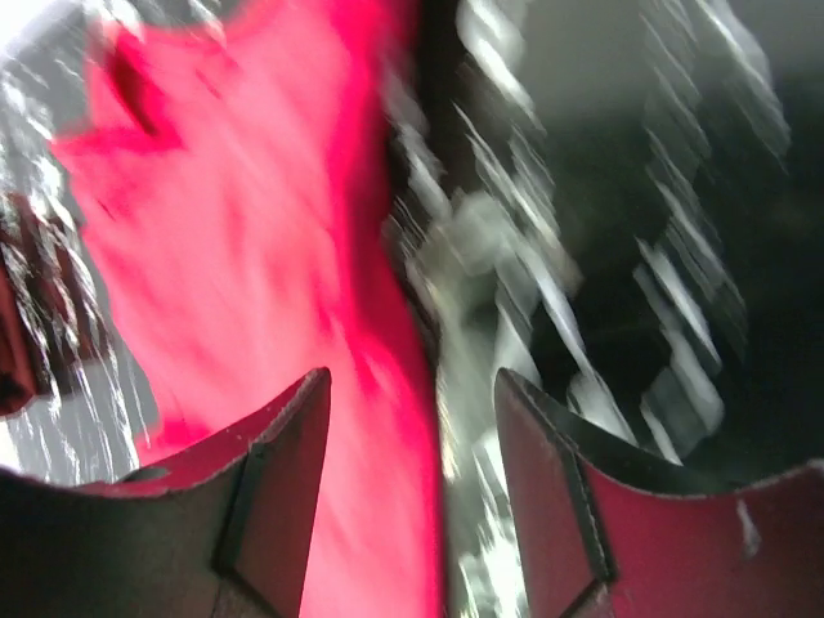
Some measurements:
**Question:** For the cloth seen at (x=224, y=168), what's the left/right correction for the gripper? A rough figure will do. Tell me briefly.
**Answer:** 77mm left, more or less.

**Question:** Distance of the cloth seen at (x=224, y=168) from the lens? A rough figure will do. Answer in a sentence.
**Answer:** That's 207mm.

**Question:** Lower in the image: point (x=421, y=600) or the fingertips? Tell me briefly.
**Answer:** In the image, point (x=421, y=600) appears lower than the fingertips.

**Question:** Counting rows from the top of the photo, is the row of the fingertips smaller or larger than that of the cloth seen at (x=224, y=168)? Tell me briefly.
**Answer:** The row number is larger for the fingertips.

